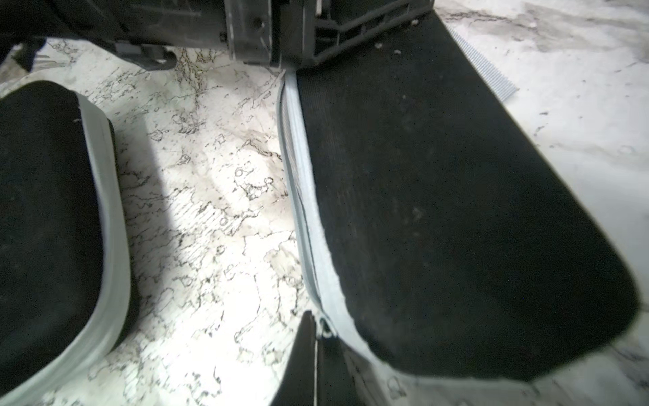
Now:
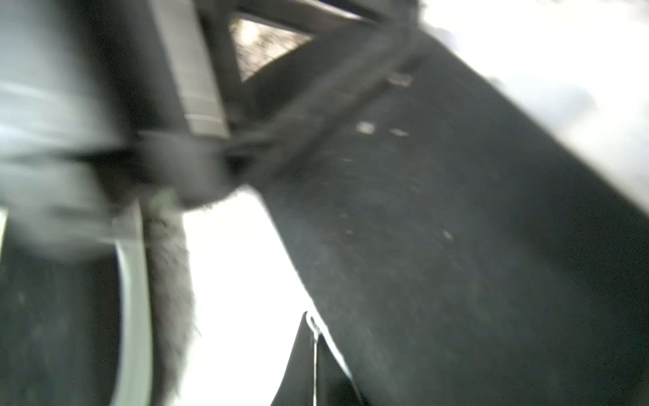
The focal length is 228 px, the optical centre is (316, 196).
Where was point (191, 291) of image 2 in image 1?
[178, 228]
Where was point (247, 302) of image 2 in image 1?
[235, 230]
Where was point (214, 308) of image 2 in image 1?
[203, 239]
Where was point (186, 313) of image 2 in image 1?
[173, 247]
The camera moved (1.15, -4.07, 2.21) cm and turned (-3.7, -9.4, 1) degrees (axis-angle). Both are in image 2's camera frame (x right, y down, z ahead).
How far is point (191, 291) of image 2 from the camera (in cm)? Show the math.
Same point in image 1: (178, 228)
Lens distortion: small
With the camera's turn undone = (178, 228) rotated by (3.7, 9.4, -1) degrees = (226, 213)
Disparity in y = 213 - 291 = -78 px
Pixels from centre = 213 - 196 = 17 px
Depth = (focal length × move down - pixels from centre × move ahead) / disparity = (228 × (-4.07) - 17 × 2.21) / (-78) = (-927.96 - 37.57) / (-78) = -965.53 / (-78) = 12.4 cm
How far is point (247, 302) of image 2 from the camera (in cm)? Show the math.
Same point in image 1: (235, 230)
Lens distortion: small, but non-square pixels can throw off triangulation
Depth by eye ≈ 11.8 cm
